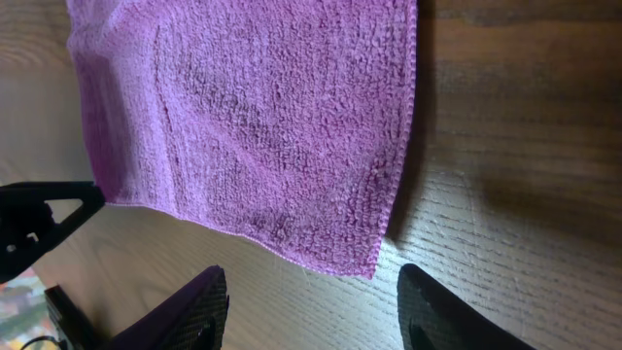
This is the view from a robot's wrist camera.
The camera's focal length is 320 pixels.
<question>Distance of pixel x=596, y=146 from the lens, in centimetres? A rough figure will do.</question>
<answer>9 cm.</answer>
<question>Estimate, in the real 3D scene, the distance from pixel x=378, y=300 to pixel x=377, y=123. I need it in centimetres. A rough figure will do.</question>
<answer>8 cm.</answer>
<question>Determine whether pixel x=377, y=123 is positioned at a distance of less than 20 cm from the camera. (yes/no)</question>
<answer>Yes.</answer>
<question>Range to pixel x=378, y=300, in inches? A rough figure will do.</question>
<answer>6 in.</answer>
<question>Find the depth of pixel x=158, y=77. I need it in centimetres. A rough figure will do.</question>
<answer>20 cm.</answer>
